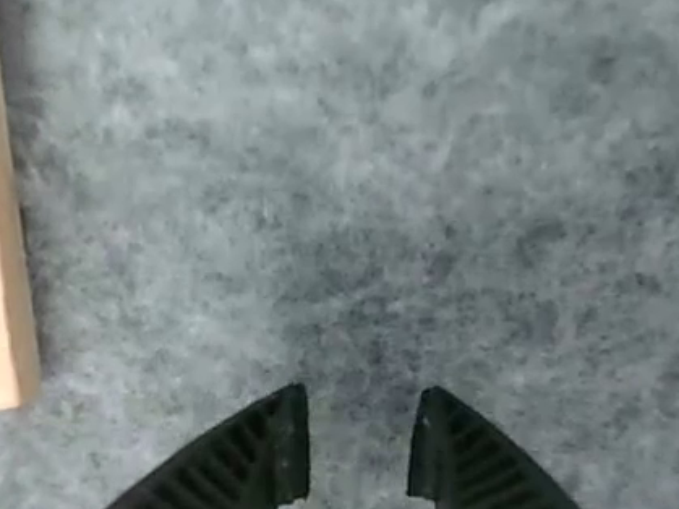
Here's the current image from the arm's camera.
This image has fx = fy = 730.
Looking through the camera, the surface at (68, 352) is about 12.5 cm away.
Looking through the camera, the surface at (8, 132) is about 11.9 cm away.
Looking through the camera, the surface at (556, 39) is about 11.6 cm away.
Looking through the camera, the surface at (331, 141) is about 11.9 cm away.
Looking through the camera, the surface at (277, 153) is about 11.9 cm away.
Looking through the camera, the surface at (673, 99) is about 11.8 cm away.
